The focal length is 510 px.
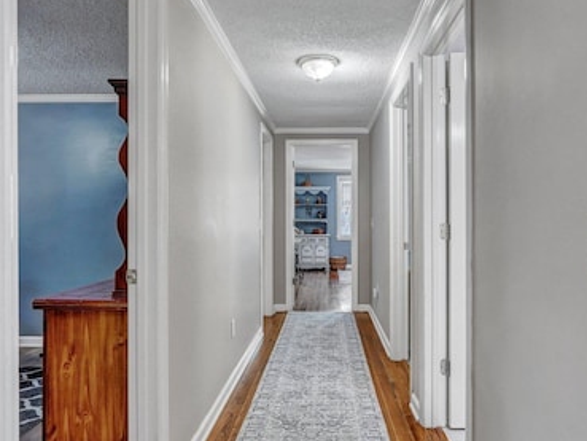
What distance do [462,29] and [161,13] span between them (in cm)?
137

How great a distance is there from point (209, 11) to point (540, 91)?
198cm

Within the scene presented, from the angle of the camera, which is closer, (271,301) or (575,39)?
(575,39)

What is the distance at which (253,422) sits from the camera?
9.37ft

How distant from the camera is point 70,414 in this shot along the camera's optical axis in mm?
2243

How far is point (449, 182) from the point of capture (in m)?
2.71

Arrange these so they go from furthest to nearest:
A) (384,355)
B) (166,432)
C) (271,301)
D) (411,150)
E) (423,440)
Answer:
(271,301), (384,355), (411,150), (423,440), (166,432)

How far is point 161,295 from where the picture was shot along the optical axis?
2.02m

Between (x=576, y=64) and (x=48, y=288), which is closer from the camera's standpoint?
(x=576, y=64)

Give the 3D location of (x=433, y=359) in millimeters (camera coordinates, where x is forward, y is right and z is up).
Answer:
(2720, 755, -743)

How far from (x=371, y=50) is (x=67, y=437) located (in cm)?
272

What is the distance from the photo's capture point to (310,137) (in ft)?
20.5

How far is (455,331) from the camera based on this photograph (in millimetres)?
2710

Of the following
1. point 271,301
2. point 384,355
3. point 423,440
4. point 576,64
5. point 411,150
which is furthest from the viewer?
point 271,301

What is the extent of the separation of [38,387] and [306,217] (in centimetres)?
836

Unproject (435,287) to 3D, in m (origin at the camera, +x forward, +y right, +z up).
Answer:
(2.75, 0.77, -0.36)

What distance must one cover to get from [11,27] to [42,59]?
3094mm

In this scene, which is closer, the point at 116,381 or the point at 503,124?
the point at 503,124

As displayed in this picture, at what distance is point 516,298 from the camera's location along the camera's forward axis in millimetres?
1399

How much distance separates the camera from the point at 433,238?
2.75m

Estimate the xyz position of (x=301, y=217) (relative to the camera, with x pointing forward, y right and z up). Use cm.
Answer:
(1158, 20, 7)

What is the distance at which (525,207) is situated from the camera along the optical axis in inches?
52.3

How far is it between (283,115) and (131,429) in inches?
157
